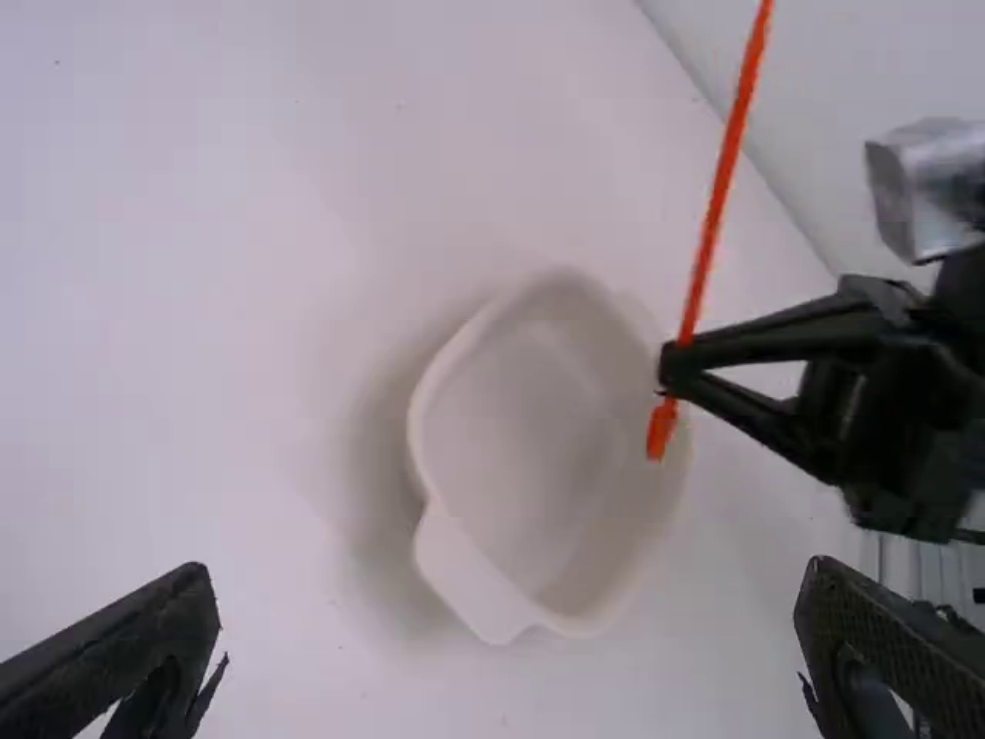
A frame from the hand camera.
Operator: Fingertips to the shallow white dish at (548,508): how far? Roughly is fine.
Robot: approx. 23cm
